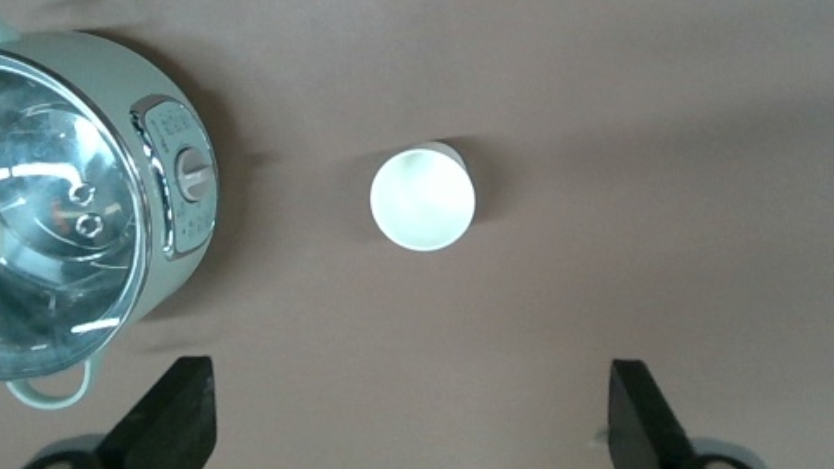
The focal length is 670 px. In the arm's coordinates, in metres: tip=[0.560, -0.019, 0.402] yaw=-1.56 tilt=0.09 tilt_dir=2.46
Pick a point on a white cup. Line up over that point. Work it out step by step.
White cup: pixel (423, 191)
Where the gripper would land: (470, 139)
Error right in the image ≈ -0.033 m
Error up in the image ≈ -0.029 m
Image right, in the arm's axes = (cos(yaw), sin(yaw)) = (cos(-1.56), sin(-1.56)) = (0.011, -1.000)
Image up, in the arm's axes = (-sin(yaw), cos(yaw)) = (1.000, 0.011)
Move = error right × image right + error up × image up = -0.033 × (0.011, -1.000) + (-0.029) × (1.000, 0.011) = (-0.029, 0.033) m
Goal = tip + move = (0.560, -0.019) + (-0.029, 0.033) = (0.531, 0.014) m
Distance to move = √((-0.029)² + 0.033²) = 0.044 m
Already lined up (within 0.02 m)? 0.044 ≥ 0.02, so no
